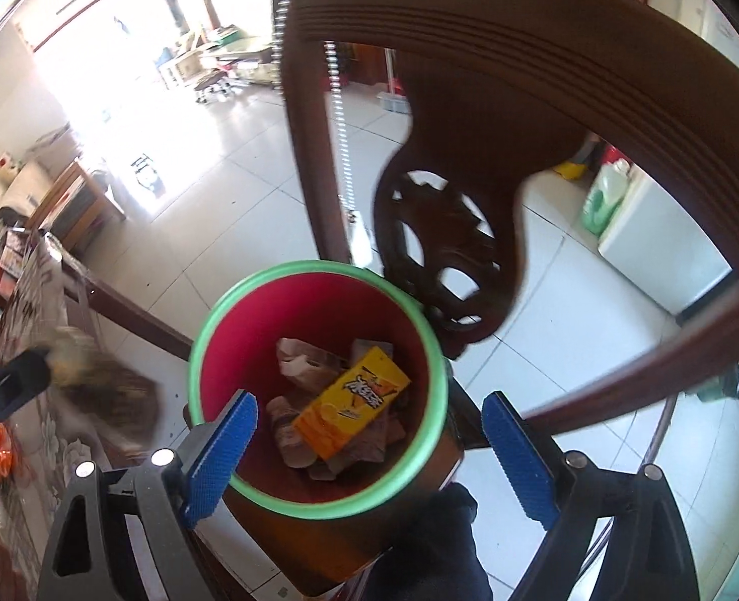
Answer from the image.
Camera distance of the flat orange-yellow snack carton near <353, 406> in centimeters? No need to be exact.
33 centimeters
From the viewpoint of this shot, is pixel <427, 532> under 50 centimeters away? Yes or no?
Yes
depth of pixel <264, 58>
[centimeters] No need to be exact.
180 centimeters
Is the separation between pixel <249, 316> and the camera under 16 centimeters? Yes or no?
No
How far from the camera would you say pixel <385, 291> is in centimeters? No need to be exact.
30 centimeters
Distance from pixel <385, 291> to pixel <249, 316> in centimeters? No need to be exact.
15 centimeters
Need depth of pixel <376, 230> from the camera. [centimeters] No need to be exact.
32 centimeters
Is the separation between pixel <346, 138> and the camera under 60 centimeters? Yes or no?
No
